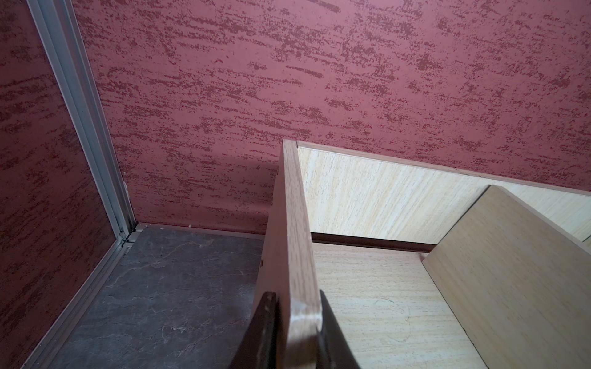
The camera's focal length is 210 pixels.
Input: Estimate how far from the lens the spot at <310, 11> is.
Output: It's 310 millimeters away.
Input: For this image, determine the depth of the spot at <440, 220>.
Output: It's about 208 millimeters away.
Input: So how far away from us is the spot at <239, 269> in this picture?
Output: Estimated at 462 millimeters.
Input: What distance separates the spot at <500, 120> from the camera?
Output: The spot at <500, 120> sits about 428 millimeters away.
